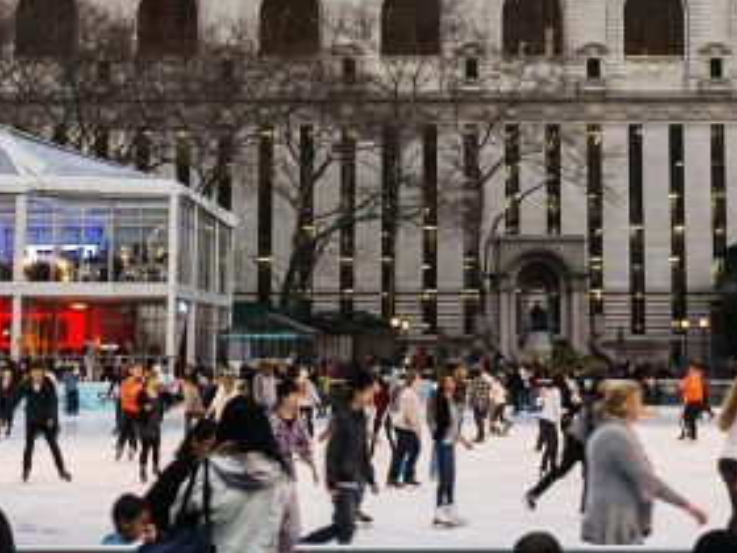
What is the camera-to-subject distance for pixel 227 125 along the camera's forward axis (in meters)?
61.3

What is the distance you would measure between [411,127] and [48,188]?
23057mm

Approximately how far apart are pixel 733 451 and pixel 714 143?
63786 mm

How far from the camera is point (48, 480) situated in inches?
906

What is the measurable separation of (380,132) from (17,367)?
31.3 m

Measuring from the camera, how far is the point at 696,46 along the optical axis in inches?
2958

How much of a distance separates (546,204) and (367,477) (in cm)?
5903

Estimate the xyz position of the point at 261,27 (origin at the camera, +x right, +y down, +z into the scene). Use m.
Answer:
(-4.81, -11.27, 76.10)

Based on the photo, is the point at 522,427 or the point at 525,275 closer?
the point at 522,427

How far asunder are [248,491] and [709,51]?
2792 inches

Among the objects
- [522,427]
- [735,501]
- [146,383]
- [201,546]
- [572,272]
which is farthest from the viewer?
[572,272]

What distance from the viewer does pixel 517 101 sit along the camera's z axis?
228 ft

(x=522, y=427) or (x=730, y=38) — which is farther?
(x=730, y=38)

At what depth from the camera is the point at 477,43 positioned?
7239 cm

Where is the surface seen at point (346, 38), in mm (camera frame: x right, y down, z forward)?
(-983, -10602, 74597)

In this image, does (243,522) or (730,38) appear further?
(730,38)

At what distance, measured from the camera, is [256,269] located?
7454 centimetres

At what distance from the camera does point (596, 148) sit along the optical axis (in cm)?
7349

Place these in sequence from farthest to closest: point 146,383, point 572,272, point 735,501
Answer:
point 572,272
point 146,383
point 735,501

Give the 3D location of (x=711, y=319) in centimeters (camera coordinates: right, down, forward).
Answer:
(1355, 171, 6607)

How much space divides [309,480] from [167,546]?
1691cm

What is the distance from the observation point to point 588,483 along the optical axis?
10.2 meters

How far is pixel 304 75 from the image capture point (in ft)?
204
